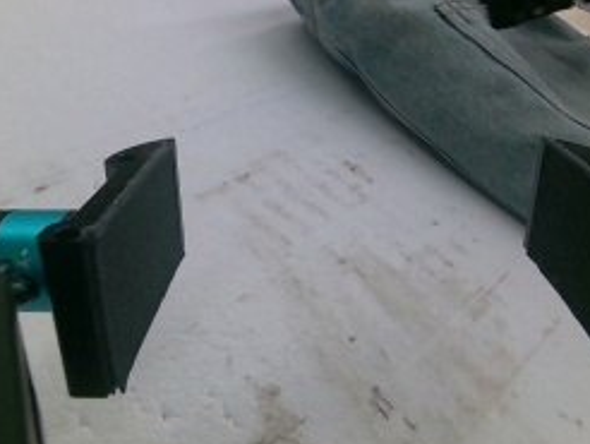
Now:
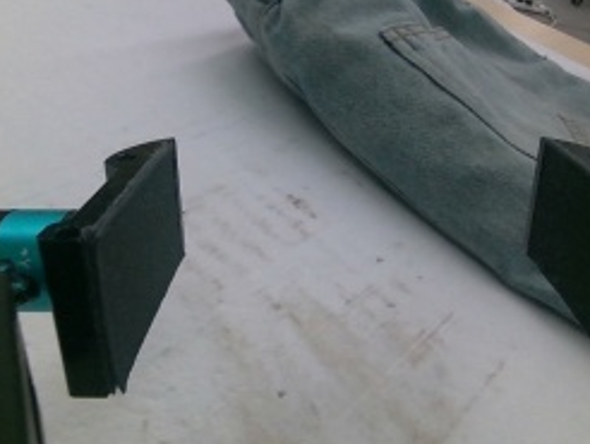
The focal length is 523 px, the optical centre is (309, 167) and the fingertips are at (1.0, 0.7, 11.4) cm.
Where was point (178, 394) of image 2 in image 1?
[257, 335]
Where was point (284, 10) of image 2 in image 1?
out of view
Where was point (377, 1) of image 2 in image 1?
out of view
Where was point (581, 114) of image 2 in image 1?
out of view
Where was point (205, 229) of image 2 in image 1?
[269, 189]
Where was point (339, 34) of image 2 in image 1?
[394, 7]
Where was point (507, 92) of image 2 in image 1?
[553, 69]
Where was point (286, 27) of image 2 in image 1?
[341, 1]
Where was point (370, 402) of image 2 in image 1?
[436, 349]
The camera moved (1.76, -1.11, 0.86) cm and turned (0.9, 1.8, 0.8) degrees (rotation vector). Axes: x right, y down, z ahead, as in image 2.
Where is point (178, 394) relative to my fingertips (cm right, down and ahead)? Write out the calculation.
Match in image 1: (257, 335)
Lens distortion: small
With the camera's turn undone = (257, 335) rotated by (-0.9, -1.8, -0.8) degrees = (242, 346)
Parallax in x = 242 - 178 = 64 px
Pixels from centre = 242 - 309 = -67 px
Depth = (focal length · move right - pixels from centre · move ahead) / parallax = (523 · 1.76 - (-67) · 0.86) / 64 = (920.48 - (-57.62)) / 64 = 978.1 / 64 = 15.3 cm
Right of the camera = (x - centre x) · depth / focal length = (178 - 309) · 15.3 / 523 = -3.8 cm
Down from the camera = (y - centre y) · depth / focal length = (394 - 167) · 15.3 / 523 = 6.6 cm
From the fingertips = (right, down, depth) - fingertips = (-3.8, 6.6, 15.3) - (1.0, 0.7, 11.4) = (-4.8, 5.9, 3.9) cm
If I closed now, would that point be between the fingertips? no
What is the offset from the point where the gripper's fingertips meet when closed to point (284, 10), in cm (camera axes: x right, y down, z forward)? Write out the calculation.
Match in image 1: out of view, so can't triangulate
Depth by eye ≈ 25.1 cm
Right of the camera = (x - centre x) · depth / focal length = (284 - 309) · 25.1 / 523 = -1.2 cm
Down from the camera = (y - centre y) · depth / focal length = (10 - 167) · 25.1 / 523 = -7.5 cm
From the fingertips = (right, down, depth) - fingertips = (-1.2, -7.5, 25.1) - (1.0, 0.7, 11.4) = (-2.2, -8.2, 13.7) cm
If I closed now, would that point be between the fingertips? no
